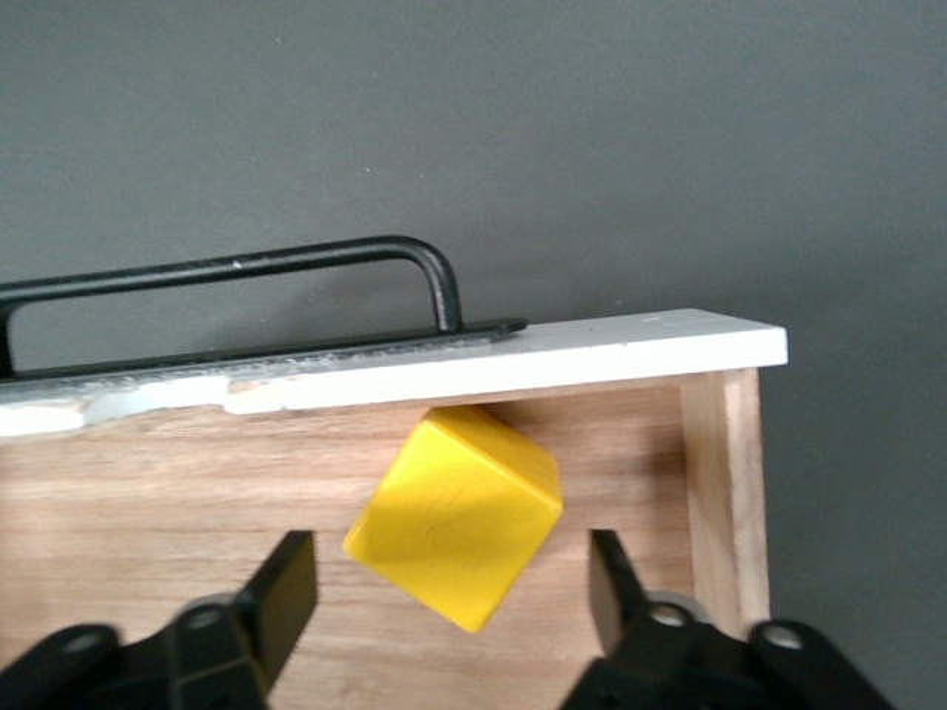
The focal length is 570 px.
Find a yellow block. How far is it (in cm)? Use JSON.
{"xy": [465, 506], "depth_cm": 17.5}
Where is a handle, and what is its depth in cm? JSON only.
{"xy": [366, 250], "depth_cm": 16.9}
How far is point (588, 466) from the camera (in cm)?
22.8
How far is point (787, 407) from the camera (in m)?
0.312
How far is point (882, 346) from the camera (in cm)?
30.4
